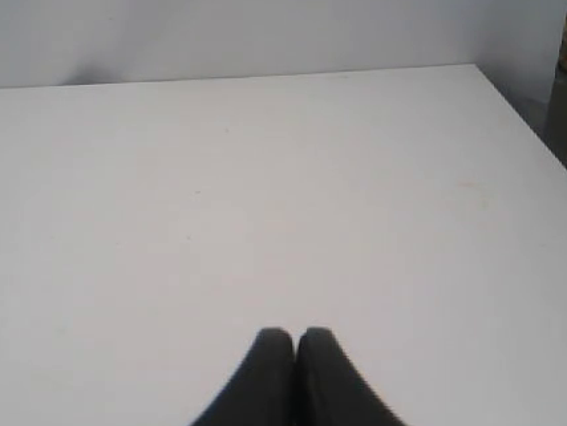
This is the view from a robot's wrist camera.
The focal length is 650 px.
Q: what is distance of the point at column 392, row 230 to the camera
I need it in millimetres. No need to be exact. Leave out the unit.
A: 468
Q: what is distance of the point at column 518, row 385 to the camera
I need it in millimetres. No need to be exact. Leave out the unit.
A: 346
Q: what is distance of the point at column 454, row 321 to the camera
I need it in millimetres. No need to be exact. Leave out the unit.
A: 387
Q: what is distance of the point at column 56, row 228 to the camera
I need it in millimetres. No need to be exact. Leave out the unit.
A: 478
